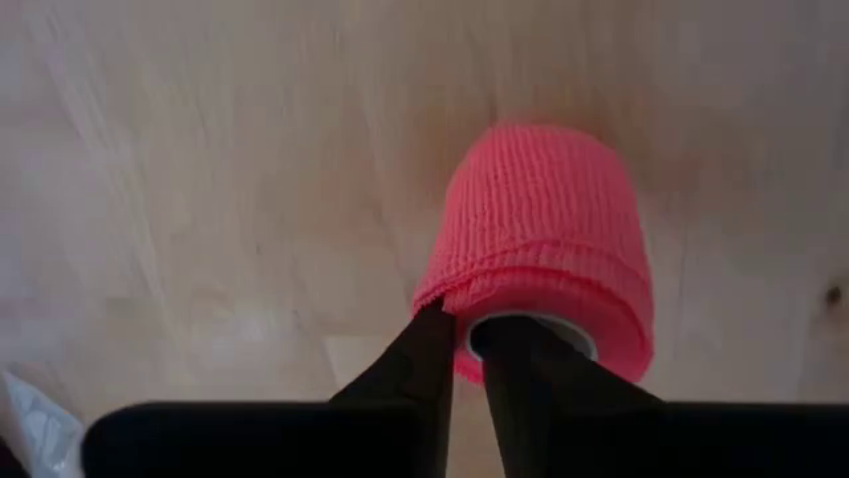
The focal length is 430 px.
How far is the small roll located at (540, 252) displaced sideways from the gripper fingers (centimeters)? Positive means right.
+1.3
